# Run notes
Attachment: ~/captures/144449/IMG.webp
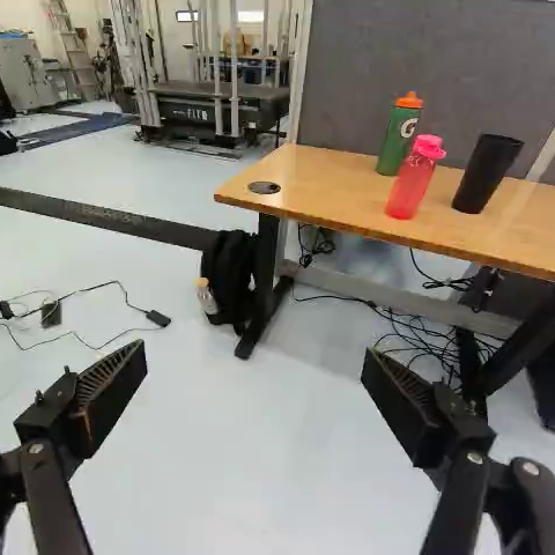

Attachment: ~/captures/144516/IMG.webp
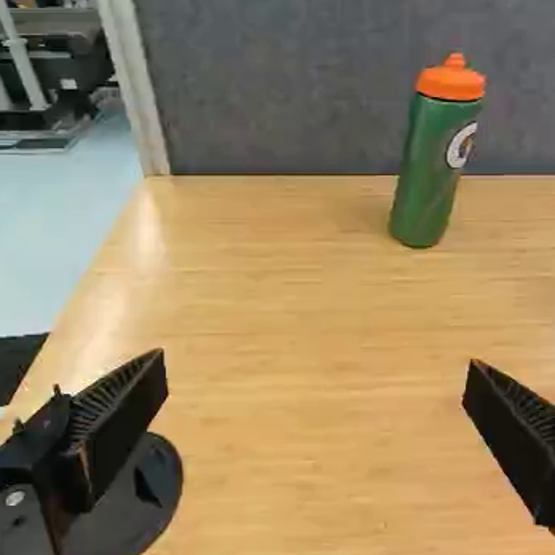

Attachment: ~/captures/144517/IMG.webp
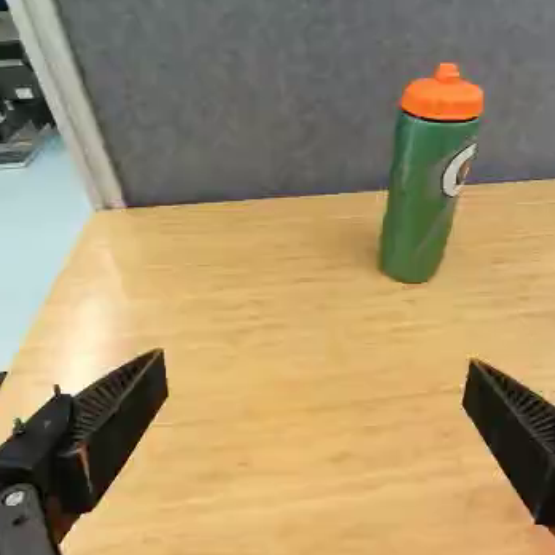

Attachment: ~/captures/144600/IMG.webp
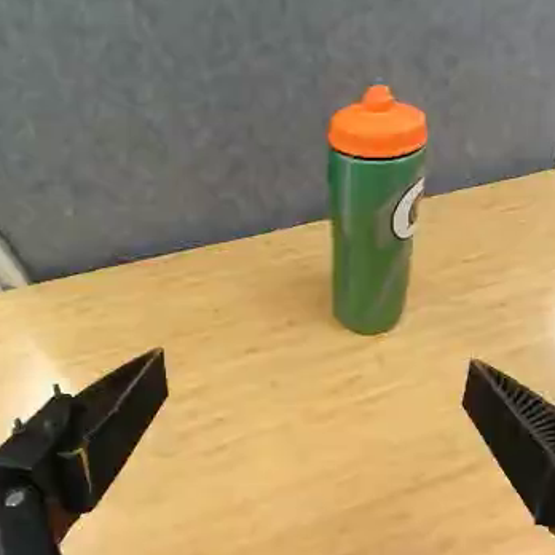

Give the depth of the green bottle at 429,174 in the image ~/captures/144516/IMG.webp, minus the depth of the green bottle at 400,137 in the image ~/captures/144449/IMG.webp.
-0.375m.
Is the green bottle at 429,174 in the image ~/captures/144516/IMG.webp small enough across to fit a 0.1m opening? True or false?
True.
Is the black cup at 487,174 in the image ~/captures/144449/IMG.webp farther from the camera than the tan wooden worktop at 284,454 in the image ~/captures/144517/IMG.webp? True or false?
True.
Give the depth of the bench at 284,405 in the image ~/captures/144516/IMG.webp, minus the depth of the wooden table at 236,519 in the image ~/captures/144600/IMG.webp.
0.064m.
